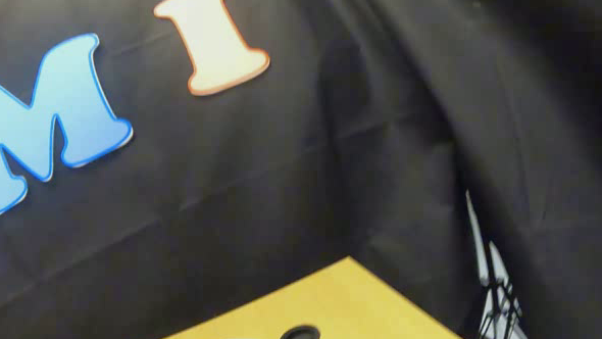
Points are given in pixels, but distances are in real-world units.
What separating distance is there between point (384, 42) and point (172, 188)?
503mm

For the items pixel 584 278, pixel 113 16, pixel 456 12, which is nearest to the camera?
pixel 584 278

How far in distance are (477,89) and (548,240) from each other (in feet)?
0.940

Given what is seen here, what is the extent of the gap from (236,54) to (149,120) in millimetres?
217

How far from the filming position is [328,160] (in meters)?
0.647

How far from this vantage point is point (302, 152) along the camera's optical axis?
2.069 feet

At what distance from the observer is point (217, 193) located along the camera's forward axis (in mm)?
580

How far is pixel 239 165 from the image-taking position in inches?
23.38

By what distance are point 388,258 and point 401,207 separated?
126mm

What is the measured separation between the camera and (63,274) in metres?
0.458

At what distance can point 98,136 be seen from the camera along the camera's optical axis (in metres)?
0.507

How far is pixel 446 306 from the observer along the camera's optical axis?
2.026 feet

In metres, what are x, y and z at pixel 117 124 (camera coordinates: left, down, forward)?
(0.325, -0.108, 0.523)

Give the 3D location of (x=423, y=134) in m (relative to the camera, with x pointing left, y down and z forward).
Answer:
(-0.237, -0.086, 0.608)

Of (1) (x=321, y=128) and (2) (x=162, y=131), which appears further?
(1) (x=321, y=128)

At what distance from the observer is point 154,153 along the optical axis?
0.544m

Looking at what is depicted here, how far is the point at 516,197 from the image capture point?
428 mm

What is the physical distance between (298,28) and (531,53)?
451mm

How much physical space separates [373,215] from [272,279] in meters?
0.252

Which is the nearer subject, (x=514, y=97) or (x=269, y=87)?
(x=514, y=97)

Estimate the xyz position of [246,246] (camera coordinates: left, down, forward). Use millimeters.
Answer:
(104, 162, 593)

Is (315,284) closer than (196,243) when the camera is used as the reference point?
Yes

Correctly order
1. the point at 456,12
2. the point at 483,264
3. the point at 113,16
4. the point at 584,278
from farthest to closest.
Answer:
the point at 483,264 → the point at 113,16 → the point at 456,12 → the point at 584,278
